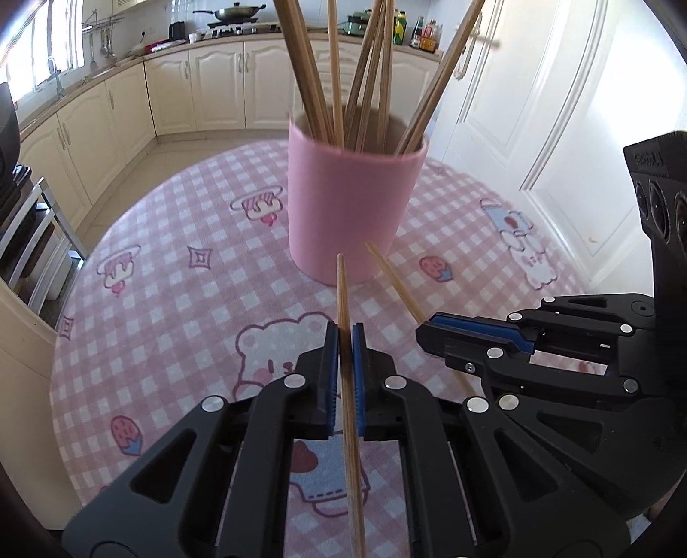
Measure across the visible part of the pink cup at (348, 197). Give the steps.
Actual span ≈ 7.2 cm
Edges: (288, 197), (409, 197)
Span in pixels = 409 − 288 = 121 px
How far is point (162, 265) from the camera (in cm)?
18.2
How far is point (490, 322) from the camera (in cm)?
11.5
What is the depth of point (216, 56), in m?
1.13
